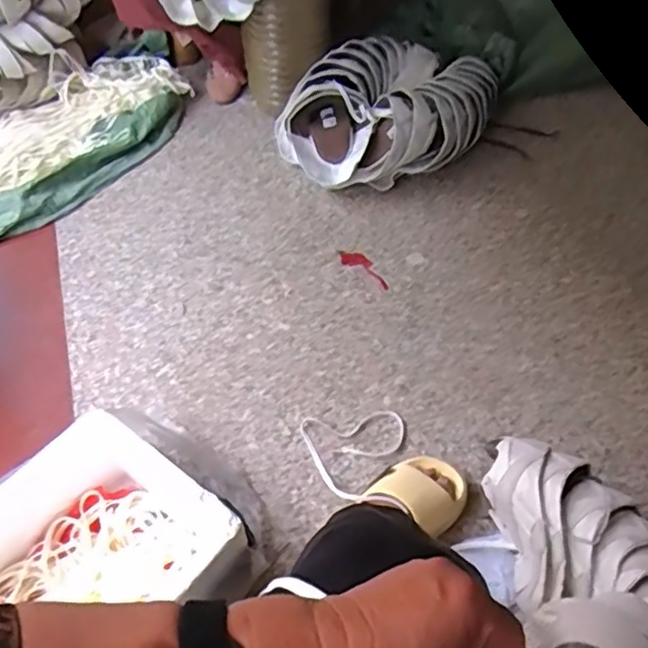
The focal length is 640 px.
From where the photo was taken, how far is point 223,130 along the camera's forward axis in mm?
1409

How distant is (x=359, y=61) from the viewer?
1.29 m

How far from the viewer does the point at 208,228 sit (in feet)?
4.03

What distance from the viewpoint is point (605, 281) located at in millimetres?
1121

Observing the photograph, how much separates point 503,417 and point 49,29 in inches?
47.42

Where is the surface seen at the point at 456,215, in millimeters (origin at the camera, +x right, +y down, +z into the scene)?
(256, -209, 1231)

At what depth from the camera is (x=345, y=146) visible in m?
1.29

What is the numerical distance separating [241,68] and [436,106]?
0.49m

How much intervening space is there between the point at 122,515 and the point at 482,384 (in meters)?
0.56

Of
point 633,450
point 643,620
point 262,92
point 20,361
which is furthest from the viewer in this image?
point 262,92

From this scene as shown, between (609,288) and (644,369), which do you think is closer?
(644,369)

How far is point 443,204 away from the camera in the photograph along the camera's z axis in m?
1.25

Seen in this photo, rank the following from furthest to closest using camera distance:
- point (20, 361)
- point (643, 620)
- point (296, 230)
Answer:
point (296, 230)
point (20, 361)
point (643, 620)

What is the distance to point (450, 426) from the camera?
37.36 inches

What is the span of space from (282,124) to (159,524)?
33.24 inches

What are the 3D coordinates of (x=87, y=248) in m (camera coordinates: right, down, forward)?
(-0.449, -0.144, 1.214)

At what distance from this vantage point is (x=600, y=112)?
4.808 feet

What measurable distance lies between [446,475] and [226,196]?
0.73 meters

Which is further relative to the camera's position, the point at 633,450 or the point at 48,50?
the point at 48,50

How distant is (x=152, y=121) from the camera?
139.0 centimetres

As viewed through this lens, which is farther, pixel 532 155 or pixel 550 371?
pixel 532 155

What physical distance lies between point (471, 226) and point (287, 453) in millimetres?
577

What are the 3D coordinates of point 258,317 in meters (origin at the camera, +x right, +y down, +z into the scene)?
(-0.112, -0.011, 1.091)
